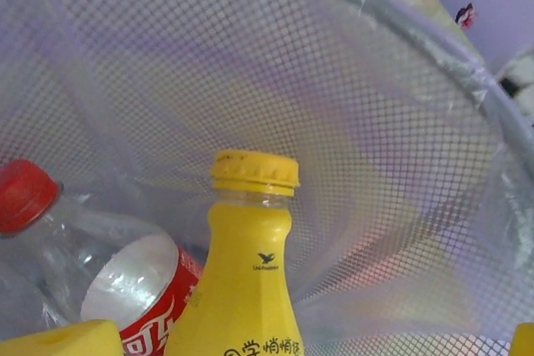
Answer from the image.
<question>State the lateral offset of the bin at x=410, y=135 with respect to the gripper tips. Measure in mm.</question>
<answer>Right: 36 mm</answer>
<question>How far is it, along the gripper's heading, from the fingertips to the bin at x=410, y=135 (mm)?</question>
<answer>Approximately 73 mm</answer>
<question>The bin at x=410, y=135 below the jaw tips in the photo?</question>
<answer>No</answer>
